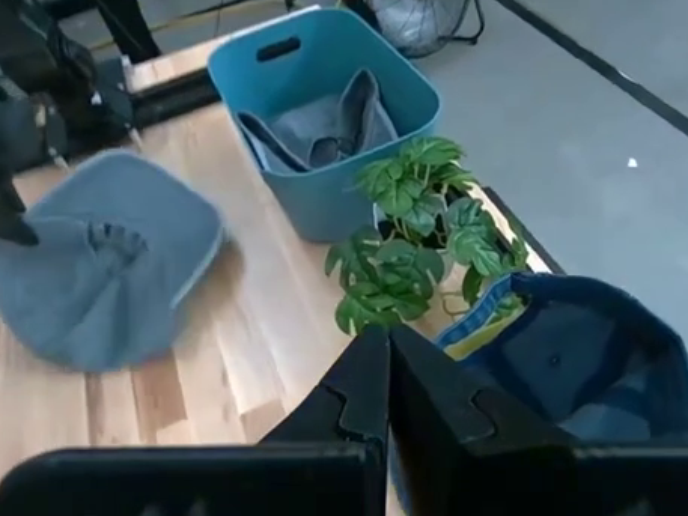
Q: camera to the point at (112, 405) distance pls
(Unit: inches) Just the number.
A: 17.7
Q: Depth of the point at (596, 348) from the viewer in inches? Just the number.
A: 13.6
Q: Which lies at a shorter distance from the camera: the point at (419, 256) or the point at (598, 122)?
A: point at (419, 256)
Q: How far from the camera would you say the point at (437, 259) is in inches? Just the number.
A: 15.1
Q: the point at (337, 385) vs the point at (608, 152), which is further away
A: point at (608, 152)
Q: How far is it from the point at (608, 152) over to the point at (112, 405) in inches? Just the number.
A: 70.3
